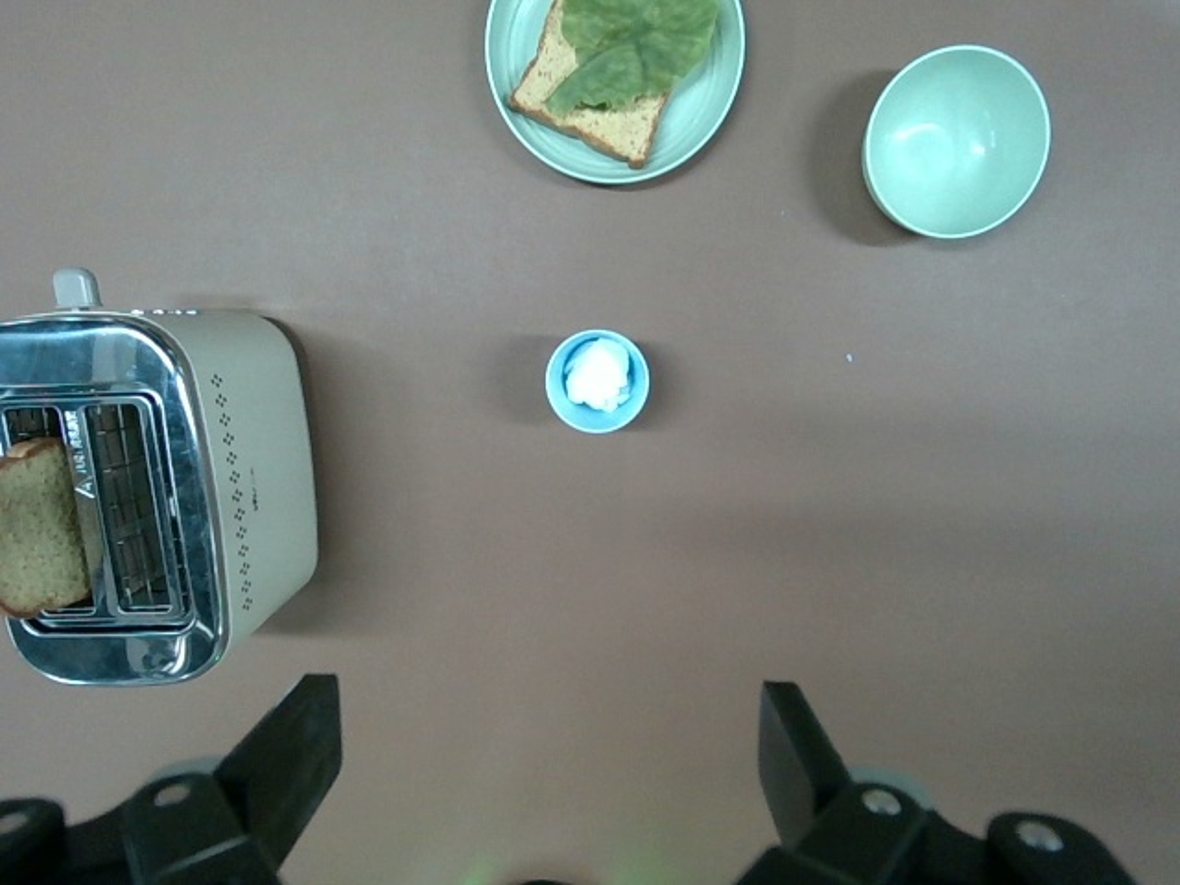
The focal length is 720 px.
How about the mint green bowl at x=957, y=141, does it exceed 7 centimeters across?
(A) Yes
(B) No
(A) Yes

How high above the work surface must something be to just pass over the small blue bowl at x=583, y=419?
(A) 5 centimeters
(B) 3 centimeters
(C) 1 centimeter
(A) 5 centimeters

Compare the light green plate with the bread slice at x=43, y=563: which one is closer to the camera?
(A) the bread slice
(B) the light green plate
(A) the bread slice

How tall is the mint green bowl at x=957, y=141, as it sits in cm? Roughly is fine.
5 centimeters.

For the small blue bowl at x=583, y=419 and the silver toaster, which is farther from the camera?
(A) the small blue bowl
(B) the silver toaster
(A) the small blue bowl

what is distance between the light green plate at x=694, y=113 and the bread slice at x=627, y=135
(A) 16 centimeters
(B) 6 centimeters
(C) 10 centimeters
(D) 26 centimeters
(B) 6 centimeters

